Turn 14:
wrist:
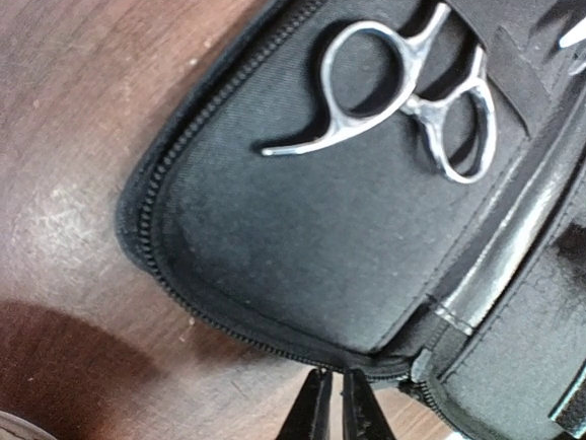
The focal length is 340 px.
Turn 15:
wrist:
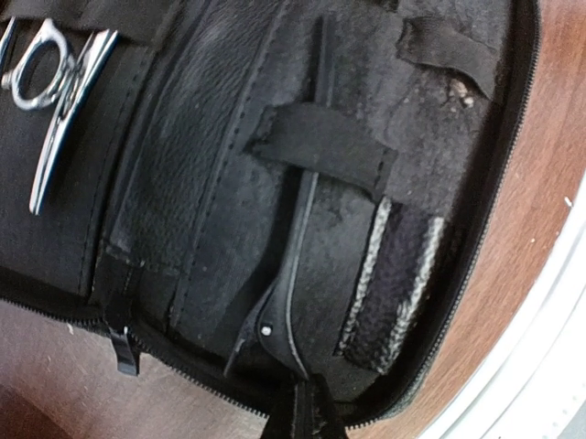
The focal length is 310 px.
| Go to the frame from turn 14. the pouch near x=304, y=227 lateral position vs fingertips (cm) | left by 0.9 |
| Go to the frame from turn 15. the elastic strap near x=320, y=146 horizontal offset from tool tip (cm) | right by 0.4 |
